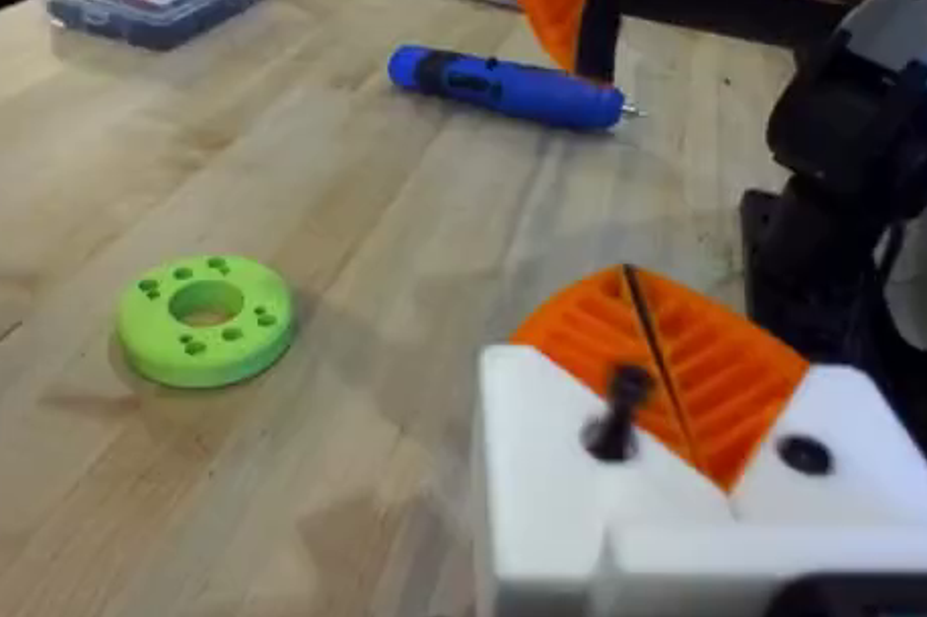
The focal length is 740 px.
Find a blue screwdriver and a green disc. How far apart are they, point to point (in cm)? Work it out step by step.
Blue screwdriver: at (536, 94), depth ≈ 61.4 cm
Green disc: at (205, 307), depth ≈ 40.4 cm
Offset across the image ≈ 26.4 cm
Depth offset = 61.4 - 40.4 = 21.0 cm
Total distance = √(offset across the image² + depth offset²) = √(26.4² + 21.0²) = 33.7 cm
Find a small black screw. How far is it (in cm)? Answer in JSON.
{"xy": [806, 455], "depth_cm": 10.7}
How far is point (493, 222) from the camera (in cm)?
51.1
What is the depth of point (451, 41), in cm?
77.2
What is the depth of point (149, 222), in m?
0.47
